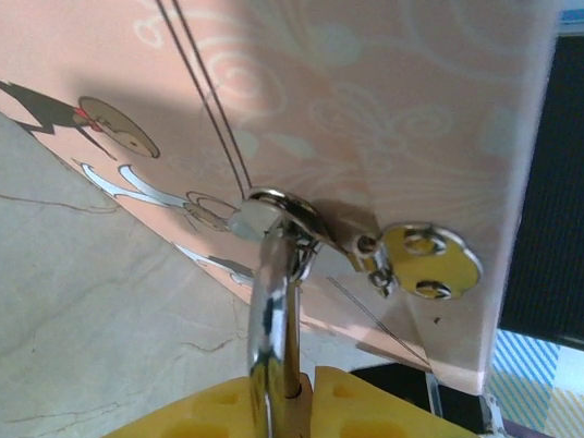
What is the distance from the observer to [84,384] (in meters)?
0.103

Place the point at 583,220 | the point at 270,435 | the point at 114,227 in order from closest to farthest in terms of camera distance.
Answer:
1. the point at 270,435
2. the point at 114,227
3. the point at 583,220

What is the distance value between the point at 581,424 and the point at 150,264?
23.63 inches

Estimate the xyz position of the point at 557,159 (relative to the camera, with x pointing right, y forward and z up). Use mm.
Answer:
(256, 419, 57)

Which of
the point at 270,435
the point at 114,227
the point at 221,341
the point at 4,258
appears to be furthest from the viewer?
the point at 221,341

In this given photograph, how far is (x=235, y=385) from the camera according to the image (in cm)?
8.1

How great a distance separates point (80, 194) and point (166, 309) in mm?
46

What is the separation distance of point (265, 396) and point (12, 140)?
6.7 centimetres

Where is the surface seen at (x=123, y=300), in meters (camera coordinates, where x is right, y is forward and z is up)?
(-0.044, 0.110, -0.021)

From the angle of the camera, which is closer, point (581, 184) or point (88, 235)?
point (88, 235)

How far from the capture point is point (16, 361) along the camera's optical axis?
87mm

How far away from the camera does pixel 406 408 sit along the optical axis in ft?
0.240

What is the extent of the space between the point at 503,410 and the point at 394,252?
595 mm

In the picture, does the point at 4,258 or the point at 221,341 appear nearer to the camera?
the point at 4,258

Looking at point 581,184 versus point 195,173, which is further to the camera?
point 581,184

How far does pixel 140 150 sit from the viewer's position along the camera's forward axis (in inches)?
2.87

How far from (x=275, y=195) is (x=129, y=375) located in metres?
0.082

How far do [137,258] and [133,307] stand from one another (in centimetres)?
1.4

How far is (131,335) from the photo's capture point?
11.4 cm

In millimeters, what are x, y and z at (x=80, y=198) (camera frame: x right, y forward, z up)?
(-48, 95, 5)

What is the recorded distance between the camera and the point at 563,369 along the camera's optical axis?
0.533 metres

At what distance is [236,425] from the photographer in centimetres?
6.7

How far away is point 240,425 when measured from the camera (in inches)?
2.62
